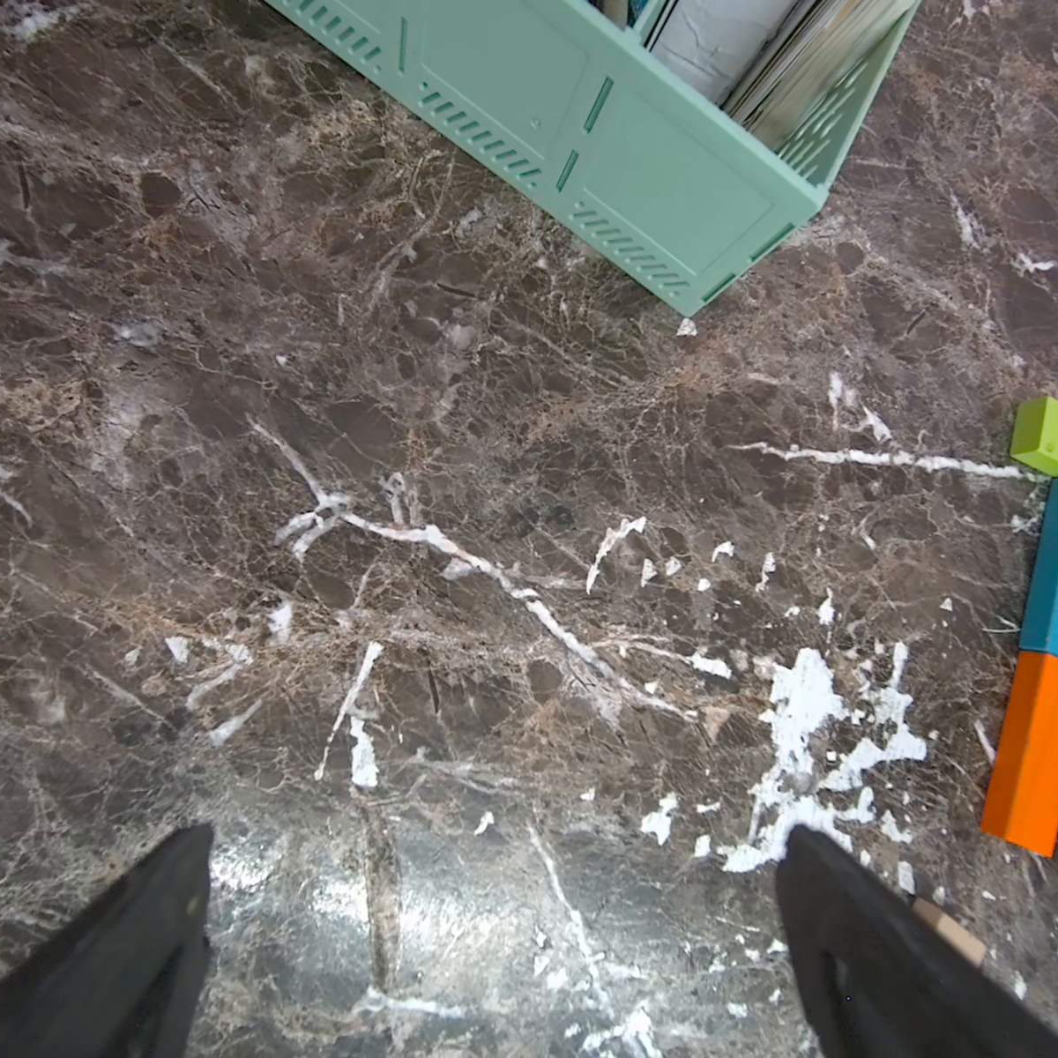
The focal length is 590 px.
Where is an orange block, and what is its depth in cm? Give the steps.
Pixel: (1047, 692)
Opposite edges: (1016, 843), (1056, 657)
Span in the image = √((1056 − 1016)² + (843 − 657)²) = 190 px
Actual span ≈ 8.7 cm
Distance = focal length × actual span / span in the image = 590 × 8.7 / 190 = 27.0 cm
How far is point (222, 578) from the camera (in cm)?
23.9
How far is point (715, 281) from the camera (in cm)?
25.7
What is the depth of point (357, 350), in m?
0.256
